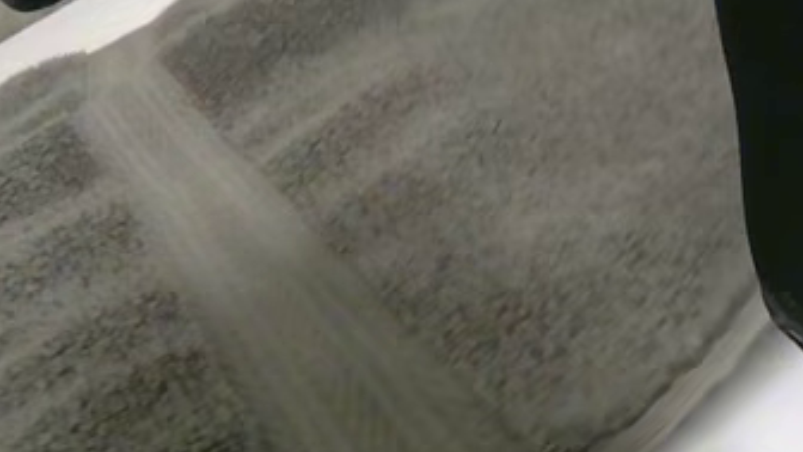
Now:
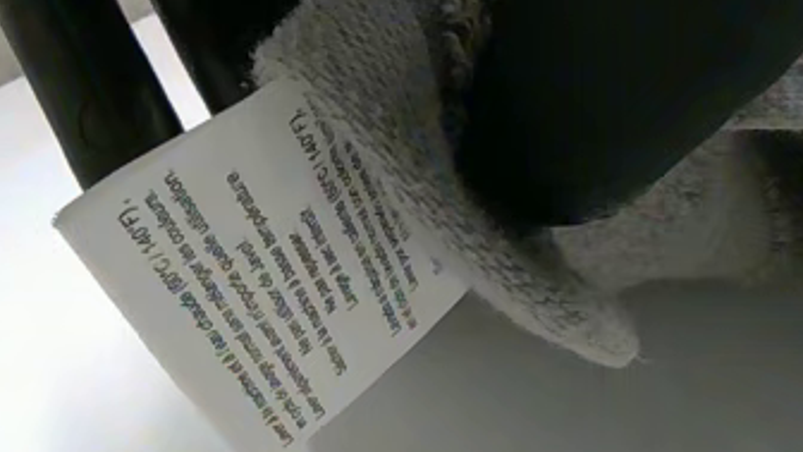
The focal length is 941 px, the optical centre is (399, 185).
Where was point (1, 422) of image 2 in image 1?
out of view
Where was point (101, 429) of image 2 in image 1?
out of view
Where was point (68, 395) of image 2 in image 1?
out of view
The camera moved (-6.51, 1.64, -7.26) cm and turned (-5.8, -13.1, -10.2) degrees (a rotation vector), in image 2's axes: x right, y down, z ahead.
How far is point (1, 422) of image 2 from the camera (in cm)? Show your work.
Same point in image 1: out of view, so can't triangulate
Estimated depth ≈ 28.7 cm
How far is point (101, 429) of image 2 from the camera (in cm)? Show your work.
Same point in image 1: out of view, so can't triangulate
Estimated depth ≈ 26.9 cm
